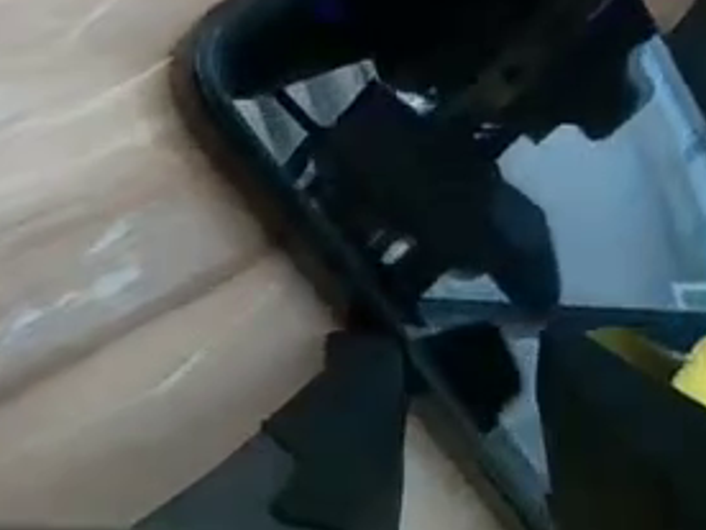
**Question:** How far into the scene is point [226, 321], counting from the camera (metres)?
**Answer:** Roughly 0.100 m.

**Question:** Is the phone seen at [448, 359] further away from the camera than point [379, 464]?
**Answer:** Yes

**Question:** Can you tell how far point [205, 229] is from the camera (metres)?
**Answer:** Approximately 0.099 m.

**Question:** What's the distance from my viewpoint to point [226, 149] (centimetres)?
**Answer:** Around 10.0 cm.

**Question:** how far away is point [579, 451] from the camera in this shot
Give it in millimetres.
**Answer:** The camera is 87 mm from point [579, 451].

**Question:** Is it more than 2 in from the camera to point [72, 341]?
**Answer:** Yes

